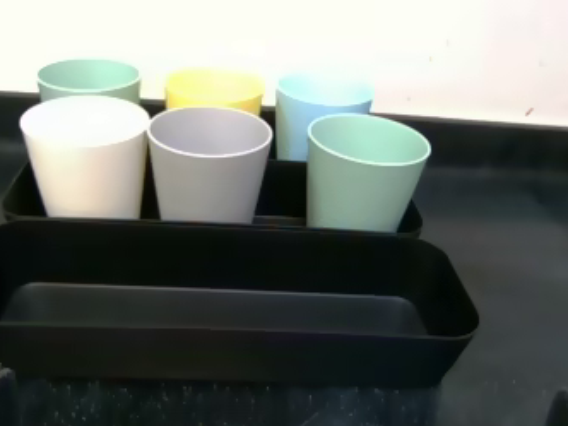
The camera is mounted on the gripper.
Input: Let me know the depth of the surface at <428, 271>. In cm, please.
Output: It's roughly 33.4 centimeters from the lens.
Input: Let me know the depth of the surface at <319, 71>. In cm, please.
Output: It's roughly 46.0 centimeters from the lens.
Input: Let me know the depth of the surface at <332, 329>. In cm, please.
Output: It's roughly 32.8 centimeters from the lens.
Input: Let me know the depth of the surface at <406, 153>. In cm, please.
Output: It's roughly 36.6 centimeters from the lens.
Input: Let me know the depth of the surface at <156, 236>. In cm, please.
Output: It's roughly 32.2 centimeters from the lens.
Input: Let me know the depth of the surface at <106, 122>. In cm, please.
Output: It's roughly 35.8 centimeters from the lens.
